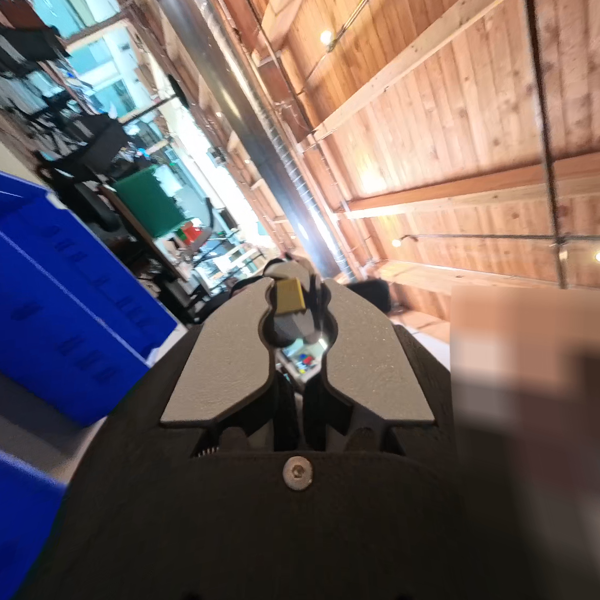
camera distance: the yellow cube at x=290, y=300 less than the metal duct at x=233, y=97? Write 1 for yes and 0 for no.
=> 1
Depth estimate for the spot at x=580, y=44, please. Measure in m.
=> Around 1.507 metres.
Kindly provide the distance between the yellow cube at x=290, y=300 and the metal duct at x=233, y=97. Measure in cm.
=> Around 486.7 centimetres.
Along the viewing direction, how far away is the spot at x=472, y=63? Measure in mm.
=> Around 1980 millimetres.
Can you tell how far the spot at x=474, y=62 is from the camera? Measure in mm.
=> Around 1971 millimetres.
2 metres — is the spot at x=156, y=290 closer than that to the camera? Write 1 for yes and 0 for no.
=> 0
